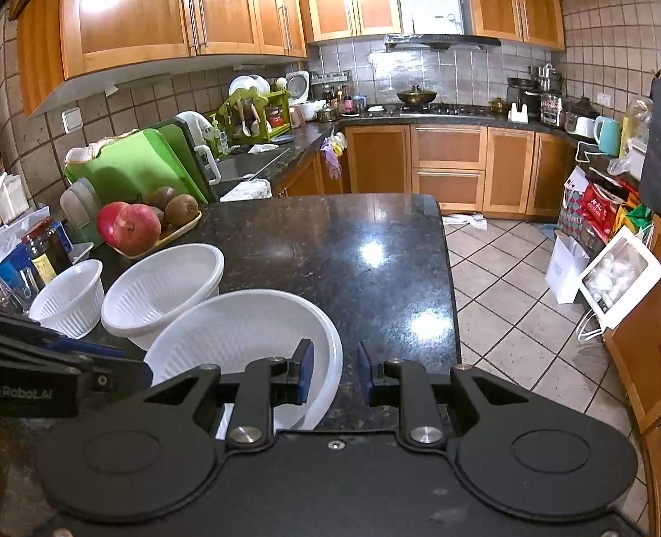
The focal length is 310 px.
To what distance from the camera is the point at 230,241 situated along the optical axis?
1.410ft

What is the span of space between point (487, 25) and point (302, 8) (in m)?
1.53

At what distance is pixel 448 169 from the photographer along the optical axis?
2.29 meters

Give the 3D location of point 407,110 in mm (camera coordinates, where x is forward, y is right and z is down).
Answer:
(2269, 570, -1332)

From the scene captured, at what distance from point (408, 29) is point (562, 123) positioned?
1.42 m

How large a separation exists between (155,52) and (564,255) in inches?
87.92

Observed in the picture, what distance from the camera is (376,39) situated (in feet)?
7.10

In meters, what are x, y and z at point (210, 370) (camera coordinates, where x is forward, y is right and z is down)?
(0.084, -0.038, 0.030)

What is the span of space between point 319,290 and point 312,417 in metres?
0.20

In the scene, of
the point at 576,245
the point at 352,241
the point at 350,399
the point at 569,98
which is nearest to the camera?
the point at 350,399

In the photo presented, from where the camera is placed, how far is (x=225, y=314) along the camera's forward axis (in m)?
0.22

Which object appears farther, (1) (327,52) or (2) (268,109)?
(1) (327,52)

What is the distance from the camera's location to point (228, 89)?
1.72 meters

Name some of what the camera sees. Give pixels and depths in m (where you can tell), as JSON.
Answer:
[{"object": "glass", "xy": [21, 285]}, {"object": "bottle", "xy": [43, 248]}, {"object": "tiled floor", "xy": [517, 289], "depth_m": 1.727}]

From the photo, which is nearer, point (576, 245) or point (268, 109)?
point (576, 245)

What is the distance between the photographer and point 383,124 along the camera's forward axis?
2.19m

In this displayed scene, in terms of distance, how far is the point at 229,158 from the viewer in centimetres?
155.4

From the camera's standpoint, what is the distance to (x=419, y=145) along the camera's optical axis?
222.9 centimetres
